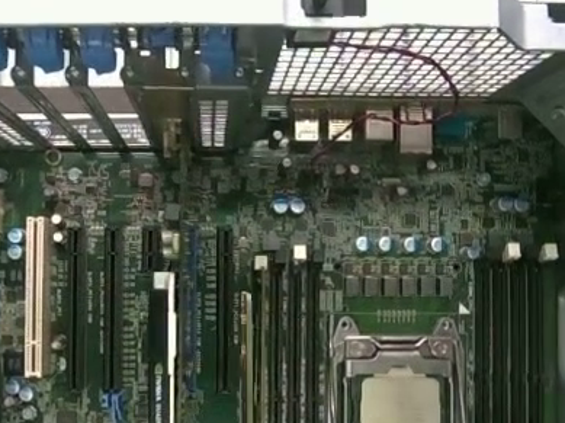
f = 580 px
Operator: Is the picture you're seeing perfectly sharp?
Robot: No, it's slightly soft and grainy.
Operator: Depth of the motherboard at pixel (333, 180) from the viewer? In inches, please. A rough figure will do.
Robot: 13 in
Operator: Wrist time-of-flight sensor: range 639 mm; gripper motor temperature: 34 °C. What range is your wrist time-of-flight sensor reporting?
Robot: My wrist time-of-flight sensor is reporting 639 mm.
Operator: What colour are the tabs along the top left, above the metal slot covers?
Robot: Blue.
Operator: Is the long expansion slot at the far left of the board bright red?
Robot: No, it's cream-coloured.
